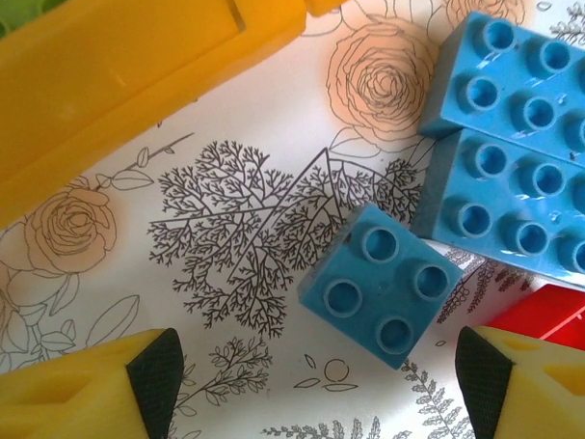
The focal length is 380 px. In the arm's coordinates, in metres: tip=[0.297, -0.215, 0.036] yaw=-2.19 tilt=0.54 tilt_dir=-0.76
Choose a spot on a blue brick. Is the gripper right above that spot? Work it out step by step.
Blue brick: at (513, 205)
Going straight down, the gripper lands at: (313, 326)
Error right in the image ≈ 0.053 m
Error up in the image ≈ 0.034 m
Image right, in the arm's axes = (cos(yaw), sin(yaw)) = (cos(-2.19), sin(-2.19)) = (-0.580, -0.814)
Image up, in the arm's axes = (-sin(yaw), cos(yaw)) = (0.814, -0.580)
Move = error right × image right + error up × image up = 0.053 × (-0.580, -0.814) + 0.034 × (0.814, -0.580) = (-0.003, -0.063) m
Target = tip + move = (0.297, -0.215) + (-0.003, -0.063) = (0.294, -0.278) m
Distance to move = √((-0.003)² + (-0.063)²) = 0.063 m
Lined up (within 0.02 m)? 0.063 ≥ 0.02, so no
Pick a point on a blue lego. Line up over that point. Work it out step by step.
Blue lego: at (380, 284)
Going straight down, the gripper lands at: (313, 326)
Error right in the image ≈ 0.017 m
Error up in the image ≈ 0.014 m
Image right, in the arm's axes = (cos(yaw), sin(yaw)) = (cos(-2.19), sin(-2.19)) = (-0.580, -0.814)
Image up, in the arm's axes = (-sin(yaw), cos(yaw)) = (0.814, -0.580)
Move = error right × image right + error up × image up = 0.017 × (-0.580, -0.814) + 0.014 × (0.814, -0.580) = (0.002, -0.022) m
Target = tip + move = (0.297, -0.215) + (0.002, -0.022) = (0.299, -0.237) m
Distance to move = √(0.002² + (-0.022)²) = 0.022 m
Already lined up (within 0.02 m)? 0.022 ≥ 0.02, so no
